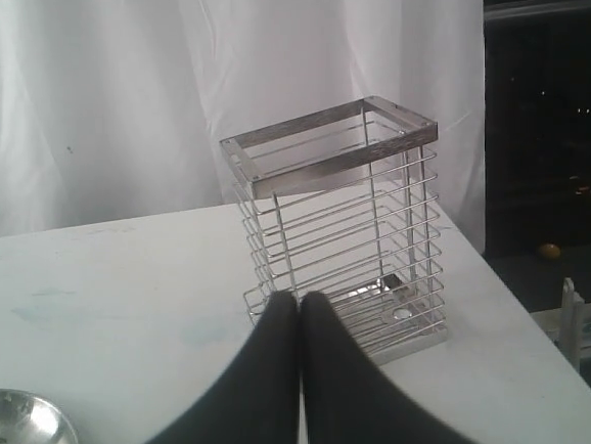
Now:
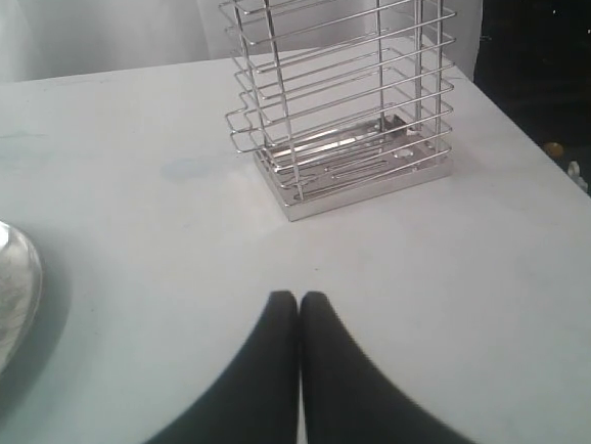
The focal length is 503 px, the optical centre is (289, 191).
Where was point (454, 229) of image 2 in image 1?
[452, 404]
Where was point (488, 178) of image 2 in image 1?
[480, 344]
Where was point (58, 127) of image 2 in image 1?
[86, 279]
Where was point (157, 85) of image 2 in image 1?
[176, 230]
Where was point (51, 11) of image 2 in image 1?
[82, 164]
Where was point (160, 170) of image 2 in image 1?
[179, 330]
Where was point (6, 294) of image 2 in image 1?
out of view
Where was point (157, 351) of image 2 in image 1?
out of view
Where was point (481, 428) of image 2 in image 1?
out of view
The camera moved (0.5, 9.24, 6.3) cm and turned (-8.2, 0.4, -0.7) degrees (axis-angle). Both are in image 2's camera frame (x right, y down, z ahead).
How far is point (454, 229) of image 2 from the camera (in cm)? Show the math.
Match in image 1: (452, 404)
Lens distortion: small
With the camera's turn undone = (452, 404) rotated by (8.2, -0.4, 0.7) degrees = (438, 325)
Shift in y = 325 - 229 = 96 px
Pixels from centre = 325 - 191 = 134 px
Depth = (focal length × move down - pixels from centre × move ahead) / shift = (503 × 9.24 - 134 × 6.3) / 96 = (4647.72 - 844.2) / 96 = 3803.52 / 96 = 39.6 cm
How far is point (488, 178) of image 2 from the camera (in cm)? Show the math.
Match in image 1: (480, 344)
Lens distortion: small
With the camera's turn undone = (480, 344) rotated by (8.2, -0.4, 0.7) degrees = (469, 270)
Shift in y = 270 - 178 = 92 px
Pixels from centre = 270 - 191 = 79 px
Depth = (focal length × move down - pixels from centre × move ahead) / shift = (503 × 9.24 - 79 × 6.3) / 92 = (4647.72 - 497.7) / 92 = 4150.02 / 92 = 45.1 cm
